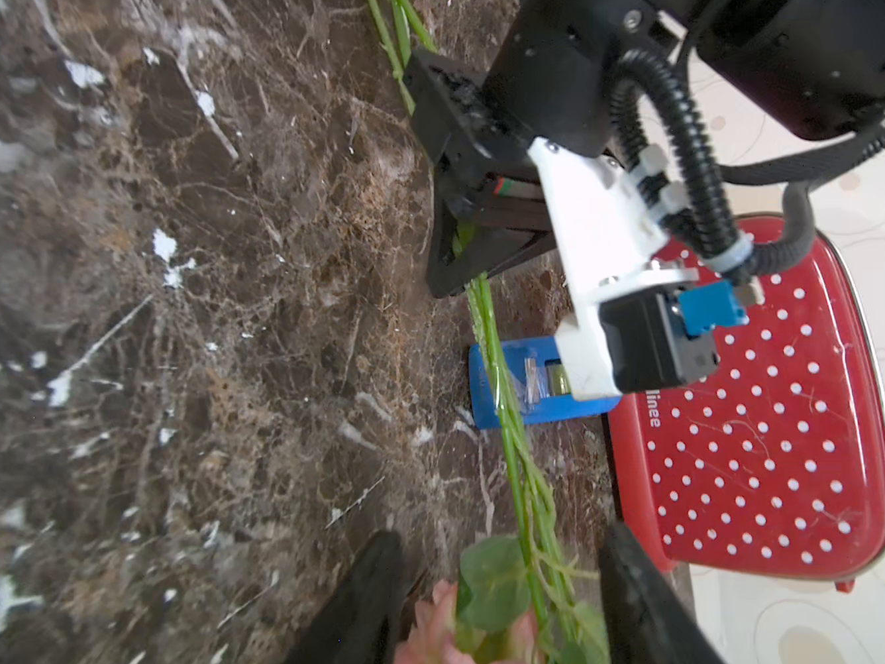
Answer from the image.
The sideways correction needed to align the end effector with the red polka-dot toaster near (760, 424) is 182 millimetres to the right.
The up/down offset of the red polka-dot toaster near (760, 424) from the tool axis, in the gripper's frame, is 128 millimetres down.
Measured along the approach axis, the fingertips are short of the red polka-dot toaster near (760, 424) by 182 millimetres.
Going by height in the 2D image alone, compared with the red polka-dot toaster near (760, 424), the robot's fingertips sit lower.
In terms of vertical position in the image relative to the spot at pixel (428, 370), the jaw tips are further down.
